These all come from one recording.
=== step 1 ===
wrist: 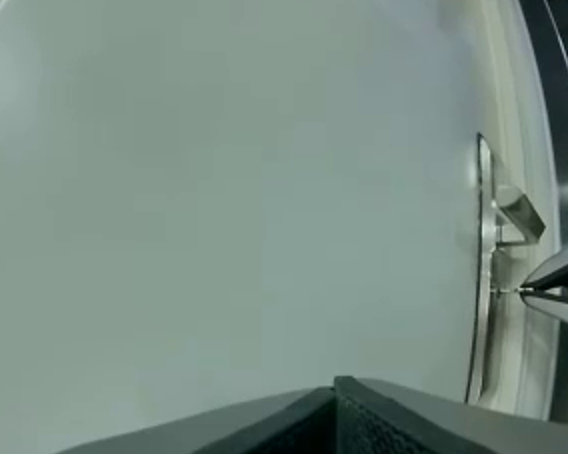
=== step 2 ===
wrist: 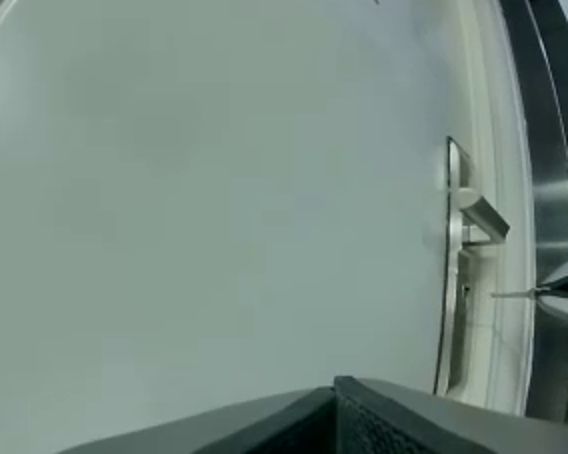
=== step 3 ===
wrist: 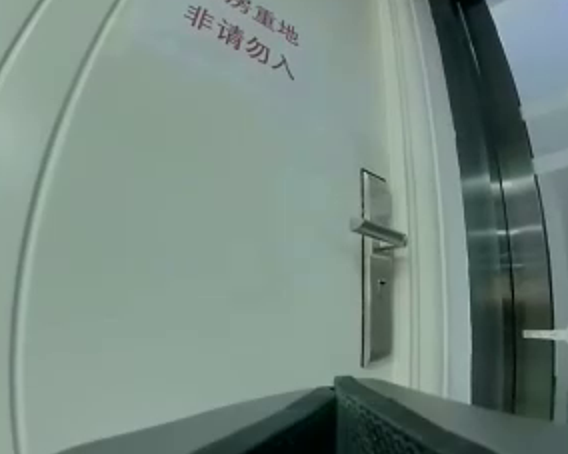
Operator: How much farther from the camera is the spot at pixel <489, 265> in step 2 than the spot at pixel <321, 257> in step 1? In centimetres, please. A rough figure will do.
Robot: 18 centimetres.
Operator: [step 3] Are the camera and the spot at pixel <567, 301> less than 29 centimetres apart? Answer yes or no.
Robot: No.
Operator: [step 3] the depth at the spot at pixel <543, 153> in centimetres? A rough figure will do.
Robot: 66 centimetres.
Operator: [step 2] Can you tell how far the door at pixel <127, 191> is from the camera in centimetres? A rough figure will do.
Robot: 15 centimetres.
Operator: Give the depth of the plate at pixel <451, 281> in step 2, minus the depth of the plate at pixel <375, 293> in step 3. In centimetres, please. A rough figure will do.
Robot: -15 centimetres.
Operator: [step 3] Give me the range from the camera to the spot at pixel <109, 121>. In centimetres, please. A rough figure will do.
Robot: 29 centimetres.
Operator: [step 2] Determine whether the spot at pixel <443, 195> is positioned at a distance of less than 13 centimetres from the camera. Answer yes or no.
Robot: No.
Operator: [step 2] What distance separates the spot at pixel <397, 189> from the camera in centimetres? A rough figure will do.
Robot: 28 centimetres.
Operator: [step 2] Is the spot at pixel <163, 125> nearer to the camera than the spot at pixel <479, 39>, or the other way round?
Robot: The spot at pixel <163, 125>.
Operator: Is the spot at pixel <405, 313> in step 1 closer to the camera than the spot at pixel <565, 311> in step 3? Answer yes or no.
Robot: Yes.
